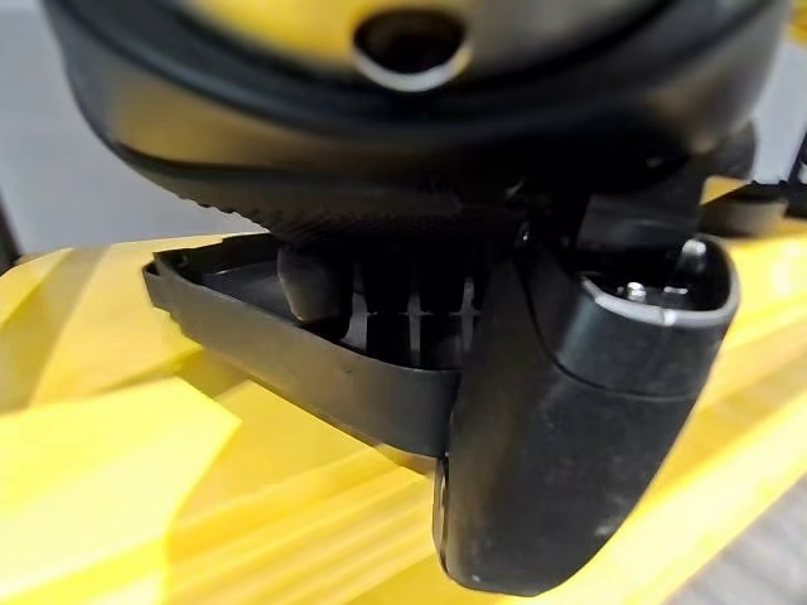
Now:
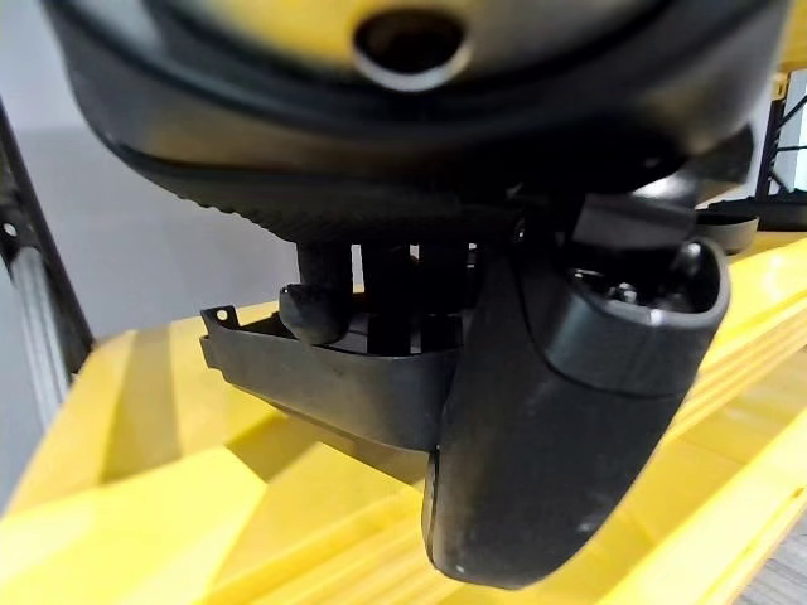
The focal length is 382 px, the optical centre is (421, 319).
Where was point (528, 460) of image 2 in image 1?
on the gripper
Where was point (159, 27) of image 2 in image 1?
on the gripper
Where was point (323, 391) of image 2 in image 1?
moved
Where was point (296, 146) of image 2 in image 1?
on the gripper
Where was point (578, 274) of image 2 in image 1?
on the gripper
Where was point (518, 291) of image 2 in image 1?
on the gripper
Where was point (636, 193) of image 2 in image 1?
moved
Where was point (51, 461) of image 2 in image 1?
out of view
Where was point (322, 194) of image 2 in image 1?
on the gripper
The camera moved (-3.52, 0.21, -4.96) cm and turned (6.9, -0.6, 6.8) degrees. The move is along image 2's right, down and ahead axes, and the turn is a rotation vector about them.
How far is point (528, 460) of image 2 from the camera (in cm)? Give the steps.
Same point in image 1: it moves with the camera, so can't triangulate
Depth by eye ≈ 7.0 cm
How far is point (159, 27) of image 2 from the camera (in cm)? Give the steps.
Same point in image 1: it moves with the camera, so can't triangulate
Depth by eye ≈ 4.4 cm
